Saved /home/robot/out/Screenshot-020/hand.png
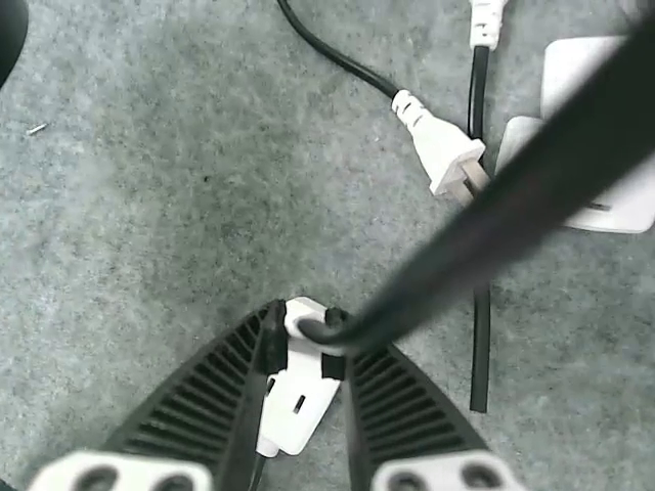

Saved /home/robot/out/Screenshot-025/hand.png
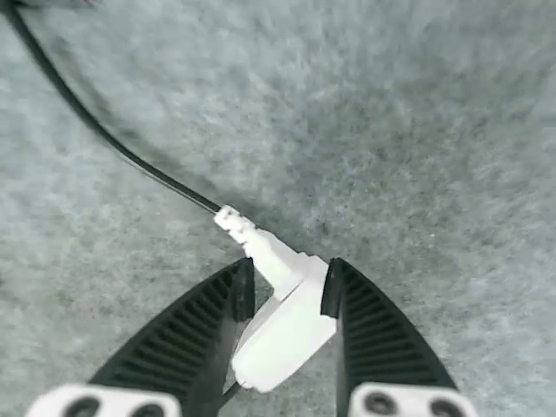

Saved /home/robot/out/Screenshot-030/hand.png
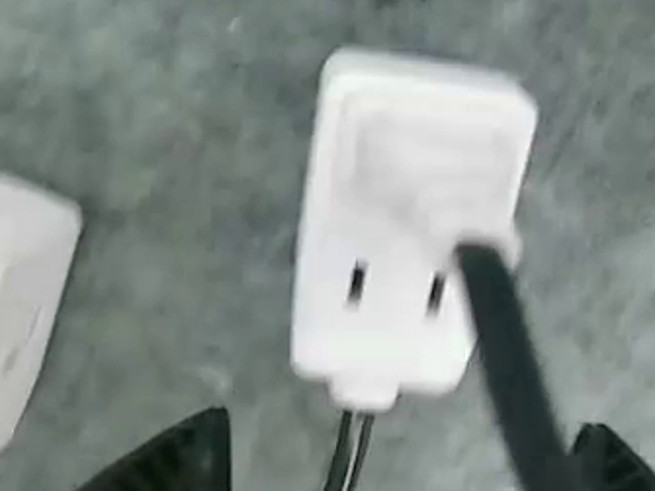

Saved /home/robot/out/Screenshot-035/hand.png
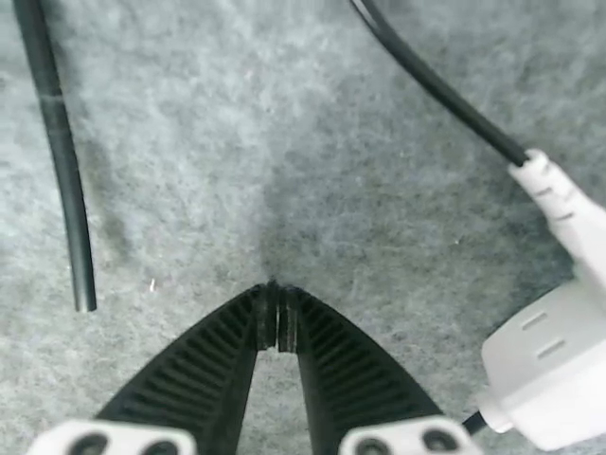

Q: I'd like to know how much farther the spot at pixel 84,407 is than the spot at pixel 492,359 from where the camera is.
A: ~39 mm
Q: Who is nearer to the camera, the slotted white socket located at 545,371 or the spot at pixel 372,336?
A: the slotted white socket located at 545,371
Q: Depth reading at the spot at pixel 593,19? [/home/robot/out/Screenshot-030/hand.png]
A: ~137 mm
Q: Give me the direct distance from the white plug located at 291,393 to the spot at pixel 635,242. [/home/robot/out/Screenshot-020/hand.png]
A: ~130 mm
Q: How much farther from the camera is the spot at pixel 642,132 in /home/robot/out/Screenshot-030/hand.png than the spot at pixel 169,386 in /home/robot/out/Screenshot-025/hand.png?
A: 63 mm
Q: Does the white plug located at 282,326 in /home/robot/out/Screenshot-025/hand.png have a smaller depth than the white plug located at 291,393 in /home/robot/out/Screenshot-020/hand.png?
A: yes
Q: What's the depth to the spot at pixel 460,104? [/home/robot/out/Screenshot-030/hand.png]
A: ~114 mm
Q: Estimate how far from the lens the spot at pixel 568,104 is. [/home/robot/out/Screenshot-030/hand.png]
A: ~142 mm
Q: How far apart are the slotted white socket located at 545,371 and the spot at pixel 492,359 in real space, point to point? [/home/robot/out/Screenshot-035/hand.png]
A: ~19 mm
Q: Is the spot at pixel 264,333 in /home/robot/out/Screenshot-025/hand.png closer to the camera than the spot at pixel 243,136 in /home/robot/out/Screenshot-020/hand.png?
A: yes
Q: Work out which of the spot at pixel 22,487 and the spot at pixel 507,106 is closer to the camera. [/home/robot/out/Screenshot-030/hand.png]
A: the spot at pixel 507,106
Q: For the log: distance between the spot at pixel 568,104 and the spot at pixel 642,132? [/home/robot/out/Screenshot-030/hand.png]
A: ~13 mm
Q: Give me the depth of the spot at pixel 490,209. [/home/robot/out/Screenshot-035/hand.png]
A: ~107 mm
